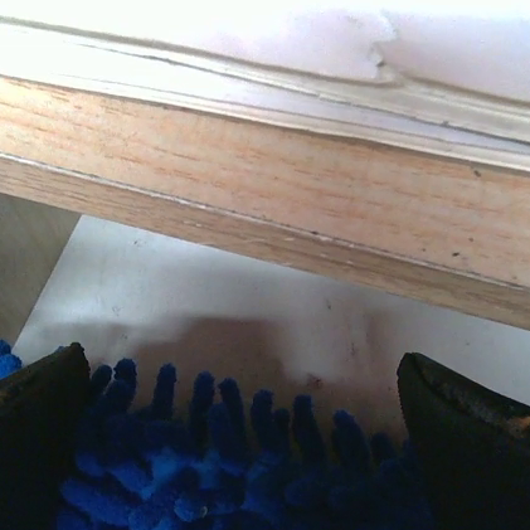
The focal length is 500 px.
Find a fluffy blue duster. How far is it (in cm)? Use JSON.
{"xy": [178, 511], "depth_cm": 12.5}
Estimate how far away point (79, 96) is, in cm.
7.8
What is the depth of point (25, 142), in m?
0.077
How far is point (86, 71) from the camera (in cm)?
7.6
